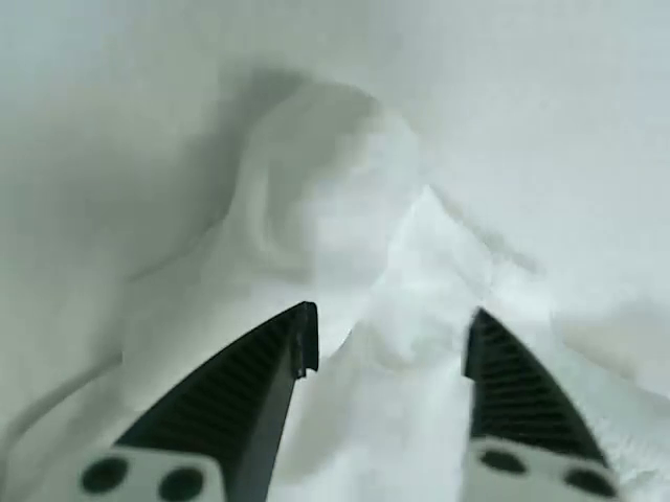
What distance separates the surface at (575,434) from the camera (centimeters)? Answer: ~8.4 cm
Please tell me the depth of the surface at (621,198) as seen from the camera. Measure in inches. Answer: ~7.0 in
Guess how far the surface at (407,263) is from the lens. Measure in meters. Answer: ~0.174 m
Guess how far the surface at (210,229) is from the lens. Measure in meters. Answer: ~0.164 m
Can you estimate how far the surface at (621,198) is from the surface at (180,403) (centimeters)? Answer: ~16.9 cm
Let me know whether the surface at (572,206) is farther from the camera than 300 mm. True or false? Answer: false
